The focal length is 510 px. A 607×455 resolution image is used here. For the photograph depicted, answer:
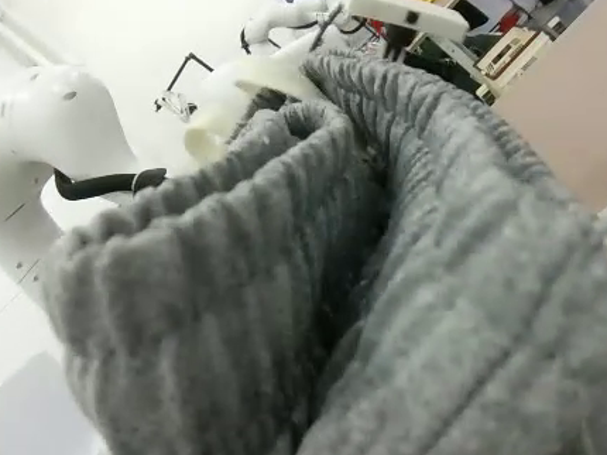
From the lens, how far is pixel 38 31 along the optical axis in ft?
12.210

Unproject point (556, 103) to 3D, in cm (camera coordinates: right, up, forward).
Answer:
(26.9, 13.6, 49.0)

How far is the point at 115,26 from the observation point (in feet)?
12.218

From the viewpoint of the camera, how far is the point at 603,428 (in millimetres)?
209

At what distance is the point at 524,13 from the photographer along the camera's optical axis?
3.585 metres

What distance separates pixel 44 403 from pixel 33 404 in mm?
47

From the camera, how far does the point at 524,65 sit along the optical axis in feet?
5.064

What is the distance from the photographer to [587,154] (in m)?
0.380

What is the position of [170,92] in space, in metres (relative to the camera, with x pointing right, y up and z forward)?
(-0.703, 0.705, 2.557)

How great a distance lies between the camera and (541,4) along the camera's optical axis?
141.63 inches

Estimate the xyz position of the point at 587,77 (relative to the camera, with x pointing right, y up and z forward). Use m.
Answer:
(0.295, 0.162, 0.463)

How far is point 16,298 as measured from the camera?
9.384 feet

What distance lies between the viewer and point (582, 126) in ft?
1.358
